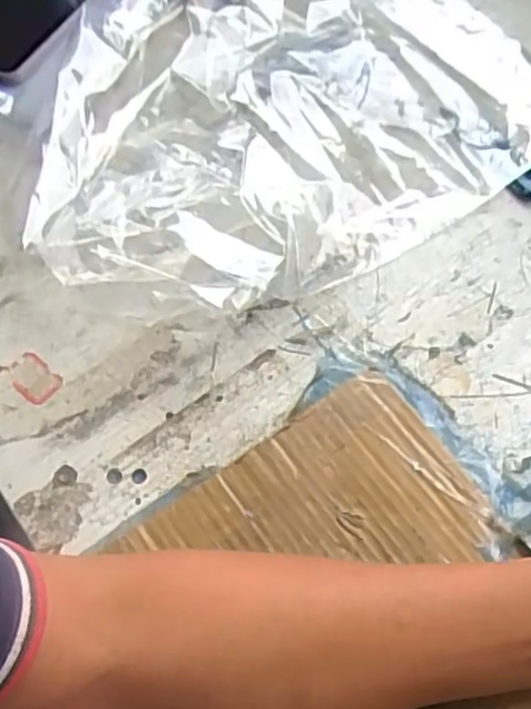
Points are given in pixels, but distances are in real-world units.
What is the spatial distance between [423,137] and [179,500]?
0.306m

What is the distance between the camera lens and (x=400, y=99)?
54.0cm

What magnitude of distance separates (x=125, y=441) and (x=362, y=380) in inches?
5.77

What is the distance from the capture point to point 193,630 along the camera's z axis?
1.001 ft

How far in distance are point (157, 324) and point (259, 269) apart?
0.079 m

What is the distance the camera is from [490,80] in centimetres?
55.4

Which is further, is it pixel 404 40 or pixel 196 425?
pixel 404 40

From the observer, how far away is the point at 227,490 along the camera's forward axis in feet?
1.356

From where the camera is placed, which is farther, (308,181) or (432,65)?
(432,65)

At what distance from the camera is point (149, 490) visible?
16.68 inches

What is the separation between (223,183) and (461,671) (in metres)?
0.328

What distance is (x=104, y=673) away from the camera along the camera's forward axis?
0.982 ft

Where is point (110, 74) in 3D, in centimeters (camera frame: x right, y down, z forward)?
(-10.3, -18.7, 54.6)

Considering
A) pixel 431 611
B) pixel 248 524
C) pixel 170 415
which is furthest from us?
pixel 170 415

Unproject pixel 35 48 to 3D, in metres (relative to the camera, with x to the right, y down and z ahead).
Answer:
(-0.169, -0.222, 0.603)

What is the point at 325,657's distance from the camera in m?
0.299

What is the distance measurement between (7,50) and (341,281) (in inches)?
13.04

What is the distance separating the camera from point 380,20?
0.588 meters

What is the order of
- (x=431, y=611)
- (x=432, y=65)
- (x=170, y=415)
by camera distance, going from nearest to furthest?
(x=431, y=611)
(x=170, y=415)
(x=432, y=65)

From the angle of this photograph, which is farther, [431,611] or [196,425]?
[196,425]

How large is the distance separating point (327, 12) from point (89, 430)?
1.199 feet

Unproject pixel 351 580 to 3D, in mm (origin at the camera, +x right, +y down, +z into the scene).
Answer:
(39, 103, 317)

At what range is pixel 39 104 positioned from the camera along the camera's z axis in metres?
0.577
